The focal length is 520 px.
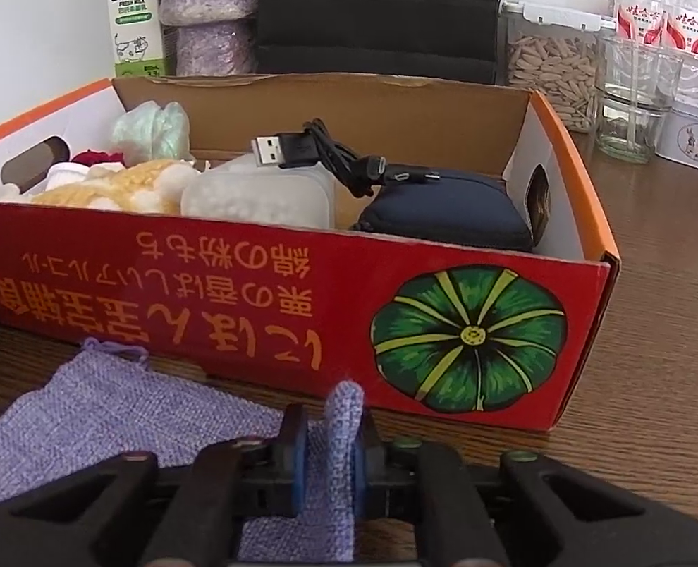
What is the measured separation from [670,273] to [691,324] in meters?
0.049

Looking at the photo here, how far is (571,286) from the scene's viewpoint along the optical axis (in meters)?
0.135

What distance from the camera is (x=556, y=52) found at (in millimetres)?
449

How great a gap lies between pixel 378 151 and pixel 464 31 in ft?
0.671

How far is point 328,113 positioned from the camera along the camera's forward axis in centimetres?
35.3

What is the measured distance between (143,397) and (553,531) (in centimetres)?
13.5

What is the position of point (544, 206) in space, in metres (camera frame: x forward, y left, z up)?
(0.232, -0.091, 0.036)

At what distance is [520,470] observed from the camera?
8.2cm

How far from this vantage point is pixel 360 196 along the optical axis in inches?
8.78

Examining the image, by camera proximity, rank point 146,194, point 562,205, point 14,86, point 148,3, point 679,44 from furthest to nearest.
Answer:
point 14,86 → point 148,3 → point 679,44 → point 146,194 → point 562,205

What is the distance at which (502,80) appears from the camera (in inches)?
19.62

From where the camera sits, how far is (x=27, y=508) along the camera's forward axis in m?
0.063

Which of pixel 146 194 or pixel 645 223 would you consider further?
pixel 645 223

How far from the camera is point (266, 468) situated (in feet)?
0.302

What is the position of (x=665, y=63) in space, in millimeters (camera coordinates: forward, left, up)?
(412, -312, 216)

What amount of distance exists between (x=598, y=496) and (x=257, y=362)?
131mm

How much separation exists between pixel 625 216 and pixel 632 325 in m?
0.133

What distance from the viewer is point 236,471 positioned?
0.083 meters

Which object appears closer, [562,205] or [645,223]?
[562,205]

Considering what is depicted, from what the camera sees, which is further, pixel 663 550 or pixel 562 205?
pixel 562 205

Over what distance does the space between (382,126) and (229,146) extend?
0.391 feet

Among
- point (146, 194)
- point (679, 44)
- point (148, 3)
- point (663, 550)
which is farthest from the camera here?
point (148, 3)

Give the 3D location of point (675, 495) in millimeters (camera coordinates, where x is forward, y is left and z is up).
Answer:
(144, -114, -72)
